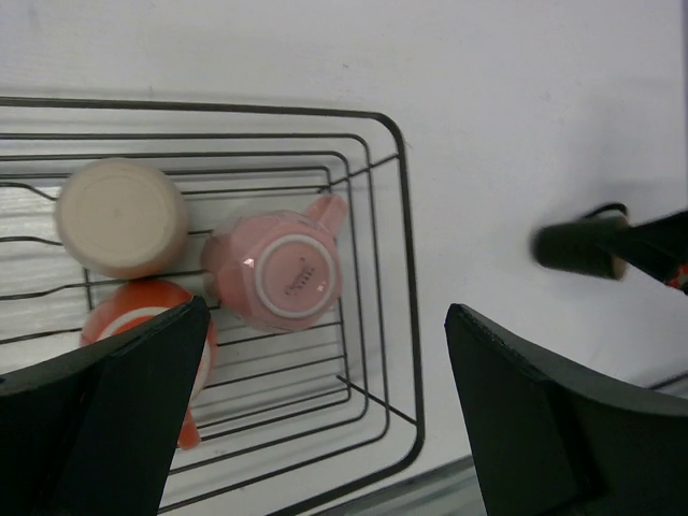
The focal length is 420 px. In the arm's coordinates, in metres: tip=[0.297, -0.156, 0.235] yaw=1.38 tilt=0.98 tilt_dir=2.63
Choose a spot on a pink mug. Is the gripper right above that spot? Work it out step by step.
Pink mug: pixel (271, 262)
Going straight down, the gripper lands at: (263, 295)
Offset right in the picture ≈ 0.004 m
Offset up in the picture ≈ 0.018 m
Picture right, in the arm's axes = (cos(yaw), sin(yaw)) = (cos(1.38), sin(1.38)) = (0.190, 0.982)
Picture up, in the arm's axes = (-sin(yaw), cos(yaw)) = (-0.982, 0.190)
Move = offset right × picture right + offset up × picture up = 0.004 × (0.190, 0.982) + 0.018 × (-0.982, 0.190) = (-0.017, 0.007) m
Goal = tip + move = (0.297, -0.156) + (-0.017, 0.007) = (0.280, -0.149) m
Distance to move = √((-0.017)² + 0.007²) = 0.018 m
Lined up (within 0.02 m)? 0.018 < 0.02, so yes
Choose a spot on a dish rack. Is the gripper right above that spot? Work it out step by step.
Dish rack: pixel (309, 416)
Going straight down, the gripper lands at: (263, 295)
Offset right in the picture ≈ 0.079 m
Offset up in the picture ≈ -0.121 m
Picture right, in the arm's axes = (cos(yaw), sin(yaw)) = (cos(1.38), sin(1.38)) = (0.190, 0.982)
Picture up, in the arm's axes = (-sin(yaw), cos(yaw)) = (-0.982, 0.190)
Move = offset right × picture right + offset up × picture up = 0.079 × (0.190, 0.982) + (-0.121) × (-0.982, 0.190) = (0.134, 0.055) m
Goal = tip + move = (0.297, -0.156) + (0.134, 0.055) = (0.431, -0.101) m
Distance to move = √(0.134² + 0.055²) = 0.145 m
Lined up (within 0.02 m)? 0.145 ≥ 0.02, so no
